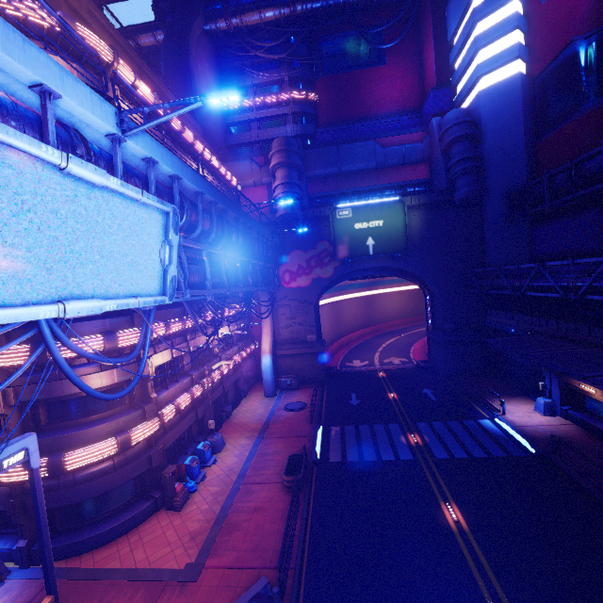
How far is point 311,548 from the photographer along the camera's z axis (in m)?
12.5

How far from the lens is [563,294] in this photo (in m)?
17.3

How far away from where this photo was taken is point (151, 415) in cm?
1535

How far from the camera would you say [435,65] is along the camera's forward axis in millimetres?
35156

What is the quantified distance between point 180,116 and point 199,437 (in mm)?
25897

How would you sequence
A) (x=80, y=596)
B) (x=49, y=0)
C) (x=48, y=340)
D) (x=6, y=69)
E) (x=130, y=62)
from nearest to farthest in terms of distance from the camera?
1. (x=6, y=69)
2. (x=48, y=340)
3. (x=80, y=596)
4. (x=49, y=0)
5. (x=130, y=62)

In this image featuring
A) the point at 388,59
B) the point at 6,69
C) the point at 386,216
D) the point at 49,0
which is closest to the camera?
the point at 6,69

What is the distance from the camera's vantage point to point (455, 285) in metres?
31.0

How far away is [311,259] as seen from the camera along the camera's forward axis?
32.5 meters

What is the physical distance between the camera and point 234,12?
36312 mm

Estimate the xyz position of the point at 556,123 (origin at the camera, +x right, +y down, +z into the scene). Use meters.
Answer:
(20.49, -14.28, 24.23)

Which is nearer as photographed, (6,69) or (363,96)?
(6,69)

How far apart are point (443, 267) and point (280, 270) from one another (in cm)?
1701

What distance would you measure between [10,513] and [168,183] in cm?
1517

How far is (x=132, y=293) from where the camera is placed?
805cm

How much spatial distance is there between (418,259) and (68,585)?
32678 millimetres

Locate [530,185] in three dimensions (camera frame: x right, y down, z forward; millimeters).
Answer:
(18667, -9468, 24531)

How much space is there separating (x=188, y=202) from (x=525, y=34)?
34.2 meters

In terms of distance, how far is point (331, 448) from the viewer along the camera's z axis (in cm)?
2000

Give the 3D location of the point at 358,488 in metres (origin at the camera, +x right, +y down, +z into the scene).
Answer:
(3.00, 9.83, 15.84)

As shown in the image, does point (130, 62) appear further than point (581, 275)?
Yes

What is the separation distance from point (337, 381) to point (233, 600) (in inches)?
939
